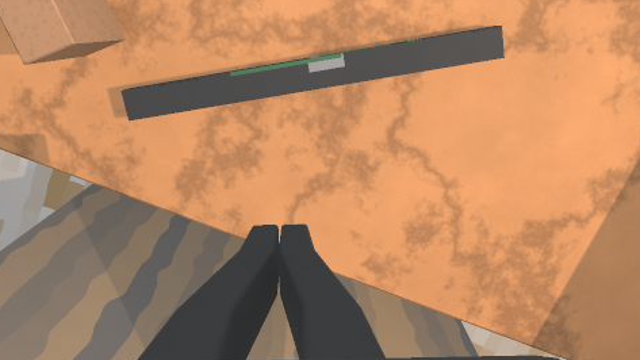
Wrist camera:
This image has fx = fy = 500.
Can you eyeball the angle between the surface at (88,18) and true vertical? 0°
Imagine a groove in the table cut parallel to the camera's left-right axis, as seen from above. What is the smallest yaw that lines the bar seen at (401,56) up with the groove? 9°
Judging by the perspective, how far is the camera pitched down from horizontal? 72°
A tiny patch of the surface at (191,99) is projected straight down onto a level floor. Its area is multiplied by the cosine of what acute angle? 0°
